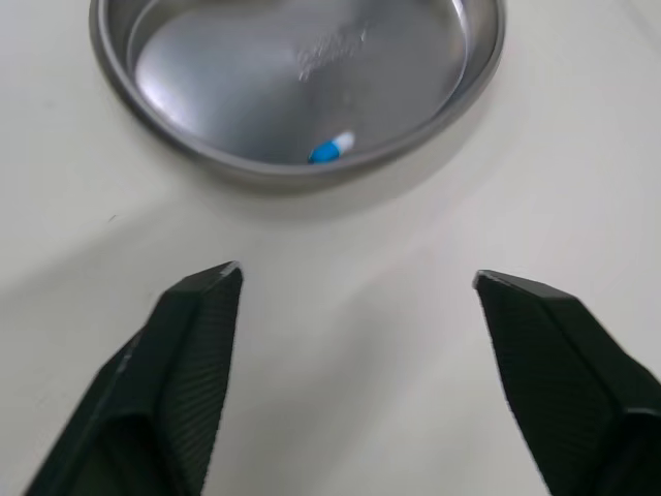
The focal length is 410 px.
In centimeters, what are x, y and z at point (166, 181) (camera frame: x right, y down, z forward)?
(-5.9, -2.6, 14.7)

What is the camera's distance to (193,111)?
0.508ft

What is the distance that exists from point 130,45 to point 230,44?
38 mm

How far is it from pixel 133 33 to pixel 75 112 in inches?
1.56

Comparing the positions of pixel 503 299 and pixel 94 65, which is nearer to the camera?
pixel 503 299

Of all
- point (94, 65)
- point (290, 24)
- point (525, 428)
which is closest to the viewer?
point (525, 428)

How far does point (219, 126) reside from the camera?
15.7 cm

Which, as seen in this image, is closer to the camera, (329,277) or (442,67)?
(329,277)

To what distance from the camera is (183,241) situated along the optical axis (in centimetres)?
14.5

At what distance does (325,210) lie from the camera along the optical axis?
6.37 inches

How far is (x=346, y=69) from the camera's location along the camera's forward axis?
182 millimetres

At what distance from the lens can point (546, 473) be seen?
0.07m

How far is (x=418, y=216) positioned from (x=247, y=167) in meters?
0.08

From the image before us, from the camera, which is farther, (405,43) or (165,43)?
(405,43)

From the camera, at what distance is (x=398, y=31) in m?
0.19

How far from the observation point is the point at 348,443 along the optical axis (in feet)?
0.41

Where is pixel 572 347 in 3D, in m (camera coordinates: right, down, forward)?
(0.040, 0.015, 0.064)

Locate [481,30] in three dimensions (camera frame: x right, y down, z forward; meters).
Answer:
(0.074, -0.108, 0.192)

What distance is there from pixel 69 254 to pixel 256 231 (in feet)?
0.21

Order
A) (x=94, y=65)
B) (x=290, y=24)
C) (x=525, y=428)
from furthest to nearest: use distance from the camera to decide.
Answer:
(x=290, y=24), (x=94, y=65), (x=525, y=428)

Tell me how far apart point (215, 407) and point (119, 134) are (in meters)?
0.11

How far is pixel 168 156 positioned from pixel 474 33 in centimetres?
15.6

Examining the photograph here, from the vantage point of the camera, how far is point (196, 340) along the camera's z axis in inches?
2.65
